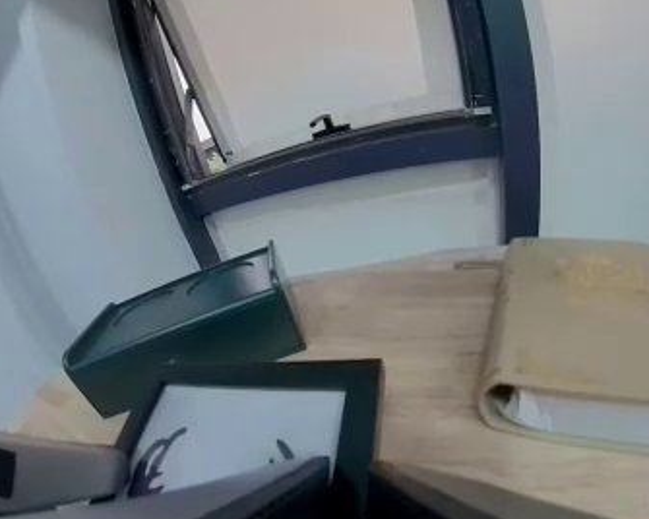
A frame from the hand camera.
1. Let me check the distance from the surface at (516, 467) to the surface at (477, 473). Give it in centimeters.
approx. 2.2 cm
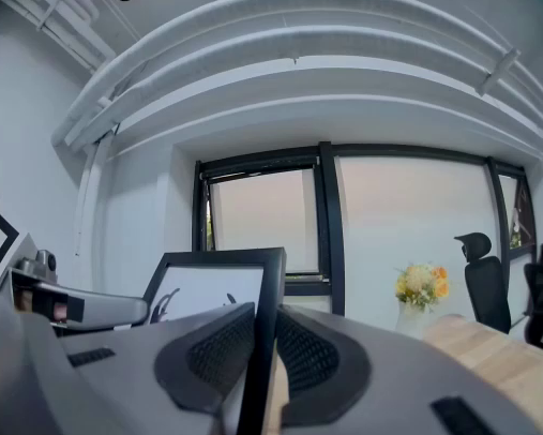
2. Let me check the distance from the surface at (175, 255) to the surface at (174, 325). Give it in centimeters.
approx. 10.6 cm
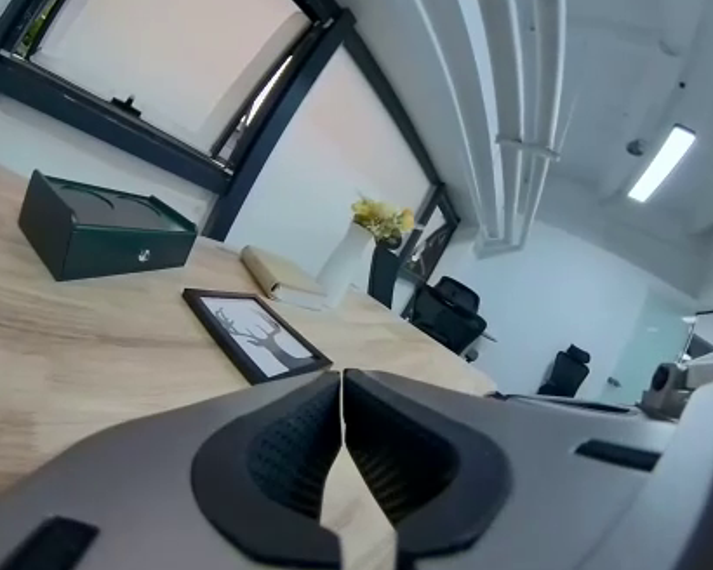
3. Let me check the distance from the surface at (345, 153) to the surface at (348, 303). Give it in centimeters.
approx. 85.4 cm
